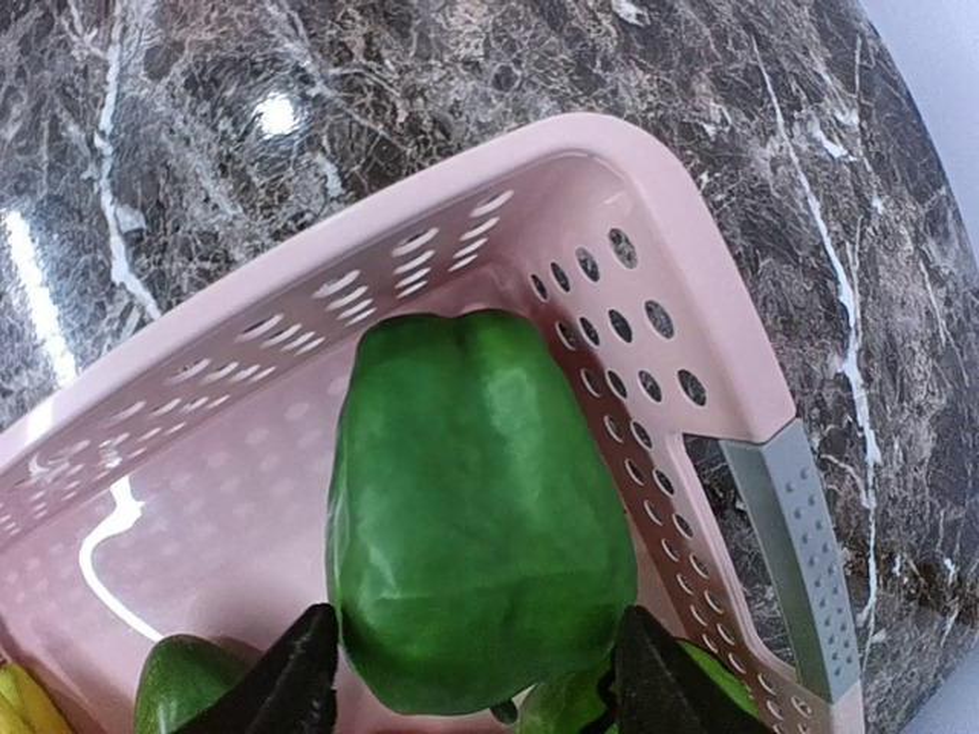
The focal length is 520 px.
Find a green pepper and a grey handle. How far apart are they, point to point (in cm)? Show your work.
Green pepper: pixel (481, 558), depth ≈ 8.8 cm
Grey handle: pixel (776, 474), depth ≈ 8.3 cm
Difference in the image plane ≈ 5.5 cm
Depth difference = 8.8 − 8.3 = 0.5 cm
Distance = √(difference in the image plane² + depth difference²) = √(5.5² + 0.5²) = 5.5 cm
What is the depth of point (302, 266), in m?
0.068
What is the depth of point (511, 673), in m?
0.087
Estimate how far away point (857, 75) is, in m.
0.184
